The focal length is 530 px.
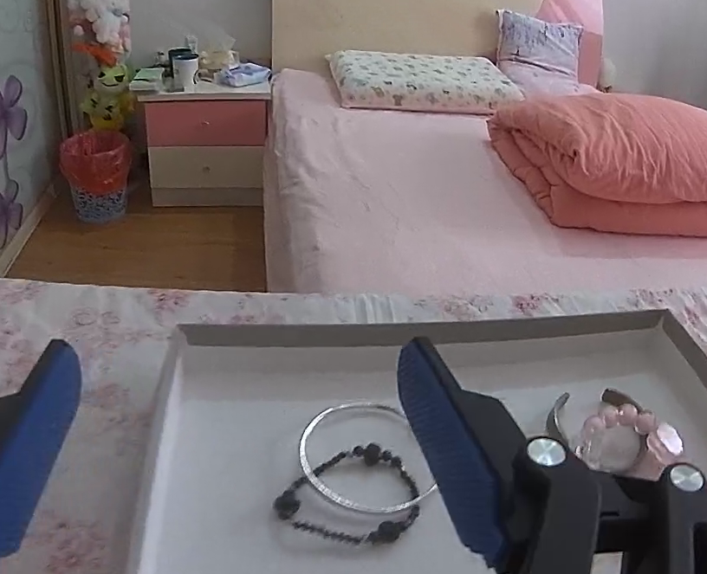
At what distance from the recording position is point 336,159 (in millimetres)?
1326

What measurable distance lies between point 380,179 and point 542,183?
1.335 feet

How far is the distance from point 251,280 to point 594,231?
991 mm

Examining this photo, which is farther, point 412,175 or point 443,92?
point 443,92

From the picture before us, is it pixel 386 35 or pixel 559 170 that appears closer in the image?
pixel 559 170

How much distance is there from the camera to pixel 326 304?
0.354 m

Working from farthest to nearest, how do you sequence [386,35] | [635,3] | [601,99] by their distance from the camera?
[635,3], [386,35], [601,99]

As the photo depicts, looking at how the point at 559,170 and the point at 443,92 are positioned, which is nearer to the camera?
the point at 559,170

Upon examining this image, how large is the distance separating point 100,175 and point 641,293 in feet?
5.660

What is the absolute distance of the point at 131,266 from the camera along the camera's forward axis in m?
1.586

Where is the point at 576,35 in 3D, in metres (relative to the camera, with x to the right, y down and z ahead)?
(1.015, -1.015, 1.971)

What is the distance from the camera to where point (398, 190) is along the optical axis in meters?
1.215

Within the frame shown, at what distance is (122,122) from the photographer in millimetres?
1797

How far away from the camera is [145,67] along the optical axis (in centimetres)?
180.2

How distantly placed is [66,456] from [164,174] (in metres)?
1.761

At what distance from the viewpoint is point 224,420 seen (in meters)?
0.264

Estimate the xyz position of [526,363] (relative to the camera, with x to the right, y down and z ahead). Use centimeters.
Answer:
(10.8, 4.9, 31.7)

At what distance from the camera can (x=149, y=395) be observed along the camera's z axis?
0.271m

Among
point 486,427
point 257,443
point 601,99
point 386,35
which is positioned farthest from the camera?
point 386,35

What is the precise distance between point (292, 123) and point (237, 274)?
49.2 centimetres

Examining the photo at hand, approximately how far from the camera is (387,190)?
3.967 feet

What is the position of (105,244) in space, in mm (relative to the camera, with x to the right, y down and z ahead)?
(-838, -133, 1666)

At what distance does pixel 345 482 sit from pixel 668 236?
123.4 centimetres
